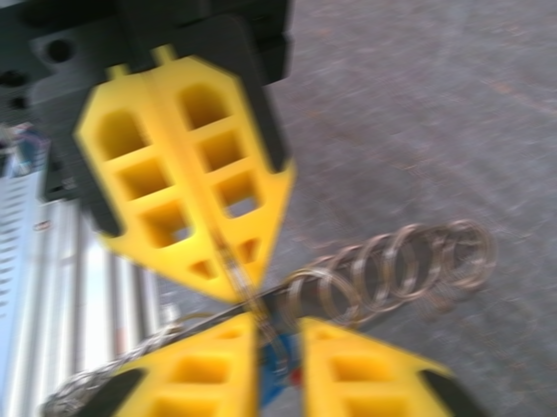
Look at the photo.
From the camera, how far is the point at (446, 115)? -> Roughly 13.9 inches from the viewpoint.
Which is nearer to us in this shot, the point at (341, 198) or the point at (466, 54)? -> The point at (341, 198) is nearer the lens.
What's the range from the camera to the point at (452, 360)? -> Depth: 8.5 inches.
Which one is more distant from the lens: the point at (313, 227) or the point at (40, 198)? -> I think the point at (40, 198).
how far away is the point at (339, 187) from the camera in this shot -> That's 12.2 inches.
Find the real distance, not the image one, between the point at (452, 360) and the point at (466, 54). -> My estimate is 14.5 inches.
